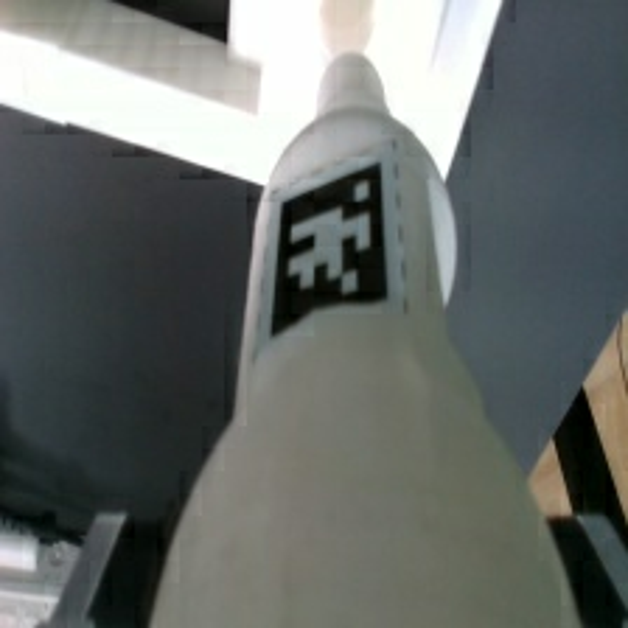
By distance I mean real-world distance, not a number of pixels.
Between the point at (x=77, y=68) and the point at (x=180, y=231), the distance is 3 inches.
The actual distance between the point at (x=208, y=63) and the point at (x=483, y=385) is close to 9 inches.
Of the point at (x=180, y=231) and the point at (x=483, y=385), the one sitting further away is the point at (x=483, y=385).
